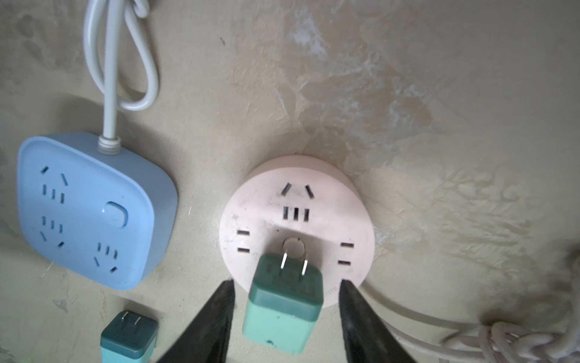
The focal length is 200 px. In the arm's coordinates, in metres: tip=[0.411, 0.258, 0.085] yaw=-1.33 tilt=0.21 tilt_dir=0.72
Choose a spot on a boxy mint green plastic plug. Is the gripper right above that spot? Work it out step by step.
Boxy mint green plastic plug: at (287, 296)
Spot straight below the gripper: (293, 248)
Error right in the image: about -0.001 m
Error up in the image: about -0.014 m
Image right, in the arm's axes = (cos(yaw), sin(yaw)) = (cos(-1.33), sin(-1.33)) = (0.238, -0.971)
Image up, in the arm's axes = (-sin(yaw), cos(yaw)) = (0.971, 0.238)
Move = error right * image right + error up * image up = -0.001 * (0.238, -0.971) + (-0.014) * (0.971, 0.238) = (-0.014, -0.002) m
New position = tip + move = (0.411, 0.258) + (-0.014, -0.002) = (0.397, 0.256) m
Distance to move = sqrt((-0.014)^2 + (-0.002)^2) = 0.014 m
Lined up (within 0.02 m)? 0.014 < 0.02, so yes
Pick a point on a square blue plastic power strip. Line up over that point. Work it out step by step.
Square blue plastic power strip: at (97, 203)
Spot straight below the gripper: (293, 248)
Error right in the image: about -0.131 m
Error up in the image: about 0.023 m
Image right, in the arm's axes = (cos(yaw), sin(yaw)) = (cos(-1.33), sin(-1.33)) = (0.238, -0.971)
Image up, in the arm's axes = (-sin(yaw), cos(yaw)) = (0.971, 0.238)
Move = error right * image right + error up * image up = -0.131 * (0.238, -0.971) + 0.023 * (0.971, 0.238) = (-0.009, 0.133) m
New position = tip + move = (0.411, 0.258) + (-0.009, 0.133) = (0.402, 0.391) m
Distance to move = sqrt((-0.009)^2 + 0.133^2) = 0.133 m
Lined up to begin with (within 0.02 m)? 0.133 >= 0.02, so no
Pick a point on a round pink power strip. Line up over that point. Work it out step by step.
Round pink power strip: at (297, 198)
Spot straight below the gripper: (293, 248)
Error right in the image: about 0.002 m
Error up in the image: about 0.032 m
Image right, in the arm's axes = (cos(yaw), sin(yaw)) = (cos(-1.33), sin(-1.33)) = (0.238, -0.971)
Image up, in the arm's axes = (-sin(yaw), cos(yaw)) = (0.971, 0.238)
Move = error right * image right + error up * image up = 0.002 * (0.238, -0.971) + 0.032 * (0.971, 0.238) = (0.032, 0.006) m
New position = tip + move = (0.411, 0.258) + (0.032, 0.006) = (0.443, 0.264) m
Distance to move = sqrt(0.032^2 + 0.006^2) = 0.033 m
Lined up to begin with (within 0.02 m)? 0.033 >= 0.02, so no
